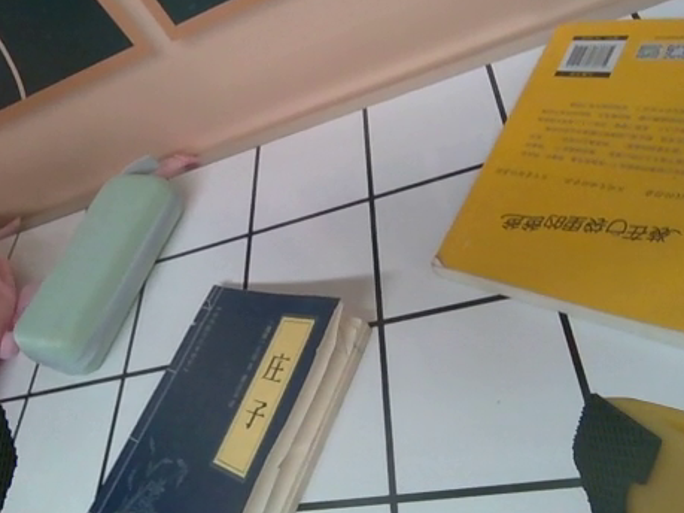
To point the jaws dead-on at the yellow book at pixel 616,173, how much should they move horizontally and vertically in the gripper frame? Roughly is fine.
Go 18 cm right and 5 cm down.
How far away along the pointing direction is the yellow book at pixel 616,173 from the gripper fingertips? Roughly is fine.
Estimated 23 cm.
